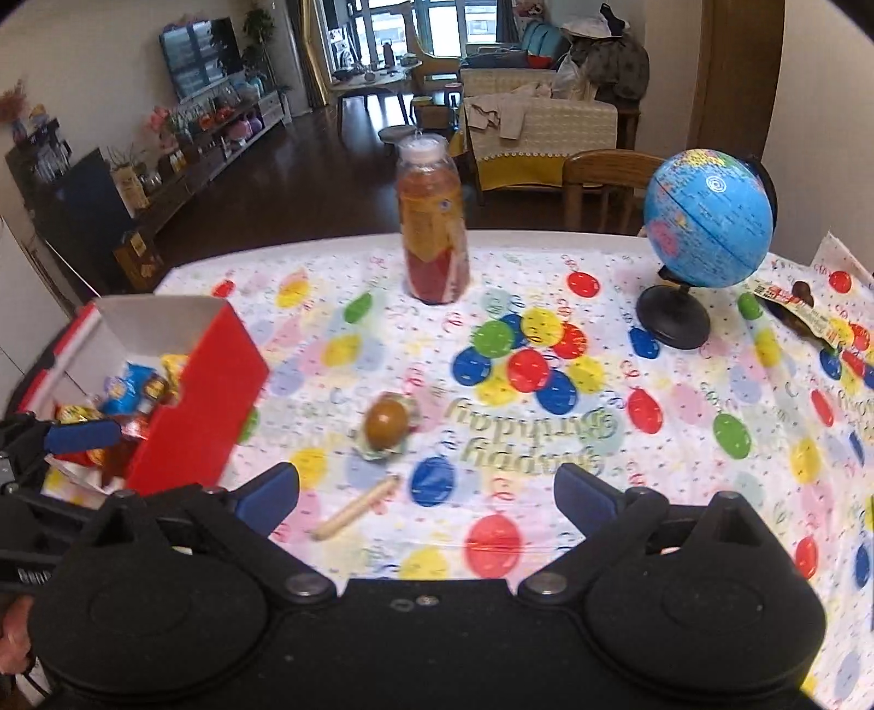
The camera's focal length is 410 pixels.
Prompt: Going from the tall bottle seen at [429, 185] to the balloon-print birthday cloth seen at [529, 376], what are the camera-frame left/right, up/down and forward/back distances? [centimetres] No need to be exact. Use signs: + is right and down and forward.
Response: [+10, +18, +3]

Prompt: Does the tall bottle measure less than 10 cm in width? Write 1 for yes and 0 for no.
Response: 1

